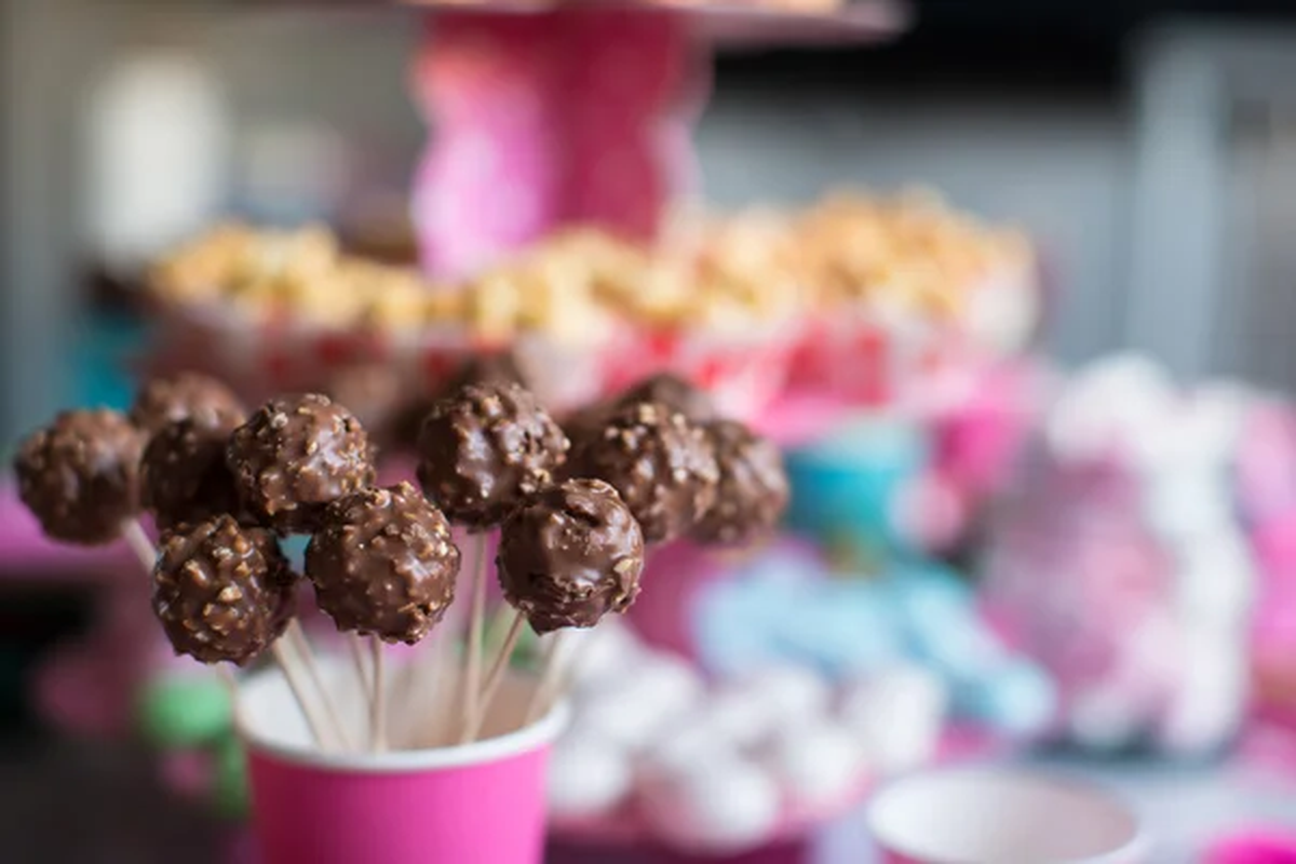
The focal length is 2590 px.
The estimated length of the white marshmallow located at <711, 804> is 4.6 cm.
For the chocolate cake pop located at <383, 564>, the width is 4.0 cm.
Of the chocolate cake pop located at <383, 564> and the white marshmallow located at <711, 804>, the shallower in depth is the chocolate cake pop.
